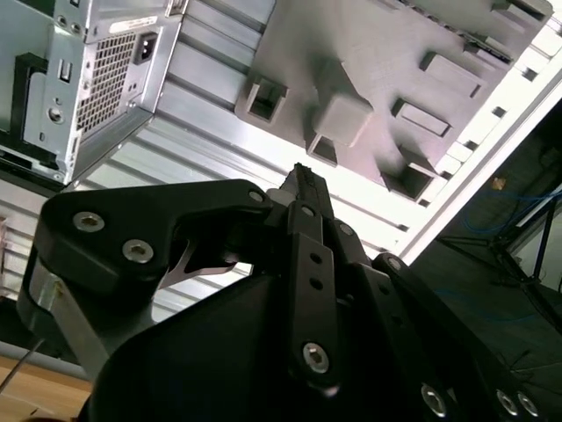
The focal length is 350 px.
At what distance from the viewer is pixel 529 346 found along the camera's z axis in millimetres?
1733

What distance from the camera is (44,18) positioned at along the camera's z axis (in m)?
0.18

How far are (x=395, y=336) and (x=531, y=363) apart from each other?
229.9cm

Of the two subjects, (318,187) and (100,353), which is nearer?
(100,353)

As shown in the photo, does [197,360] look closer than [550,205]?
Yes

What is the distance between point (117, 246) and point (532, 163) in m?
1.50

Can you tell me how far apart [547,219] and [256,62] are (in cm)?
123.0

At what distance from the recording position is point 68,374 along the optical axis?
0.85m

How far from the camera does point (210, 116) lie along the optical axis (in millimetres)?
359

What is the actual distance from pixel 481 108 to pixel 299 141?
0.604 ft

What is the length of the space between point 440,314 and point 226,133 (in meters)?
0.30

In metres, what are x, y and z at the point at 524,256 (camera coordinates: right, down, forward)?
(0.902, 0.177, 1.269)

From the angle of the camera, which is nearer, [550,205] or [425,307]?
[425,307]

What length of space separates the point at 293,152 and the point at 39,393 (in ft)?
2.99

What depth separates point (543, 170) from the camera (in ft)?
4.04

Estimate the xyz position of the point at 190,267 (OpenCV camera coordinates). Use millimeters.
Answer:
(-30, 20, 115)

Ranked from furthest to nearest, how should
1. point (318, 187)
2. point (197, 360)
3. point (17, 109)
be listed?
point (17, 109), point (318, 187), point (197, 360)

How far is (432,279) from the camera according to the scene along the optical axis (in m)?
1.50

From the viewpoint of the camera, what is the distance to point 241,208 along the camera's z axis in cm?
11.0

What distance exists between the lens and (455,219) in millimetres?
1359

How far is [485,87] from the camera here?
32.0 cm

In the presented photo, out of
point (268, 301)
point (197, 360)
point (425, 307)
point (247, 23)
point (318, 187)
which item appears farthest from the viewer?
point (247, 23)

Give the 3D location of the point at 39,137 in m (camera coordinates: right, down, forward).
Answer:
(-0.137, -0.040, 0.196)
